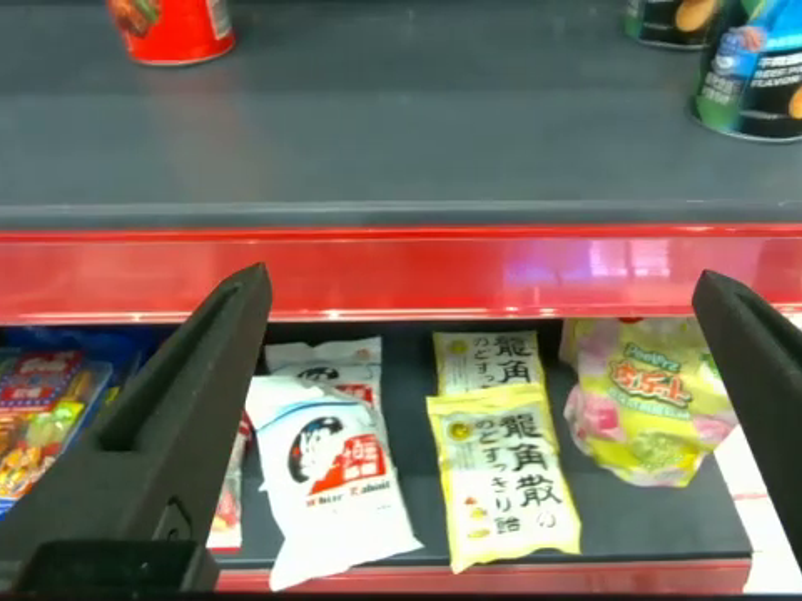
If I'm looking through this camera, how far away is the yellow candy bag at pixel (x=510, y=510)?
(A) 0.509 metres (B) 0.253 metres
A
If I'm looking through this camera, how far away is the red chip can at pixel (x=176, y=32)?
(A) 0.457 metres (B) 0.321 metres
B
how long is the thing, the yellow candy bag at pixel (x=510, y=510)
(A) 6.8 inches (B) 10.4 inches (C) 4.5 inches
A
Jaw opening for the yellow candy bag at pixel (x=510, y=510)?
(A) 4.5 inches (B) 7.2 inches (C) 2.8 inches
A
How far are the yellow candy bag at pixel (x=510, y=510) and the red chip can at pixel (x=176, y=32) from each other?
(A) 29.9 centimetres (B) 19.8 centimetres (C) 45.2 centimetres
C
